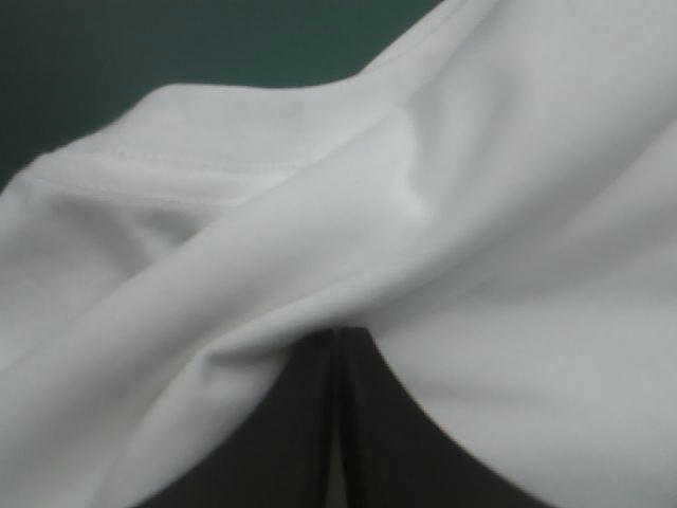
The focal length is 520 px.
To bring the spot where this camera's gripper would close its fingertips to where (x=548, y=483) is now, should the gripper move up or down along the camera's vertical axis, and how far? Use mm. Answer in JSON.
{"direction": "down", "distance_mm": 26}

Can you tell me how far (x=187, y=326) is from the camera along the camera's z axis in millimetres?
112

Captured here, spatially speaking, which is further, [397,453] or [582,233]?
[582,233]

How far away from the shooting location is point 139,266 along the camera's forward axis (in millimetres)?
119

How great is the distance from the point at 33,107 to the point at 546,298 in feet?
0.446

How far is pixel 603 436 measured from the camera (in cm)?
12.1

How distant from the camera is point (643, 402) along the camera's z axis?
0.124m

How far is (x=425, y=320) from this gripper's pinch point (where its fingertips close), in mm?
23

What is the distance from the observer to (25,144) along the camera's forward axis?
0.131 m

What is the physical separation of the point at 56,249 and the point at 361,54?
88mm

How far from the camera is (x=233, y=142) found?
12.4 cm

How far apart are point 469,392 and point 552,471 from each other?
2.5 centimetres

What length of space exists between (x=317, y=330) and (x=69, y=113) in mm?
84

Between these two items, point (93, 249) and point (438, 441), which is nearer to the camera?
point (438, 441)

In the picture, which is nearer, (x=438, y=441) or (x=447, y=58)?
(x=438, y=441)

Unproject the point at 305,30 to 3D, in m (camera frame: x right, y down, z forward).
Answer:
(-0.008, -0.053, 0.140)

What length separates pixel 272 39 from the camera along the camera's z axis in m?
0.139

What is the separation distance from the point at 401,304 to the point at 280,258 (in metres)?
0.030

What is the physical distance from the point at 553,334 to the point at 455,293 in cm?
2.5

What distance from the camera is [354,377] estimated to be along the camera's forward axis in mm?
93

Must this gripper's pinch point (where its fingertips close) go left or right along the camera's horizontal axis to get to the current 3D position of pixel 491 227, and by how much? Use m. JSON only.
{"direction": "right", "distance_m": 0.034}

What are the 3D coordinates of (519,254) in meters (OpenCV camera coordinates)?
(0.045, 0.006, 0.127)

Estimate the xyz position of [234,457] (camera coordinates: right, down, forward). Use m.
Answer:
(-0.013, 0.030, 0.069)

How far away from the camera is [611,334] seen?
0.421 ft

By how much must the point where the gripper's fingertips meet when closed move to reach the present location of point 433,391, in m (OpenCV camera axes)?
(0.021, 0.006, 0.002)
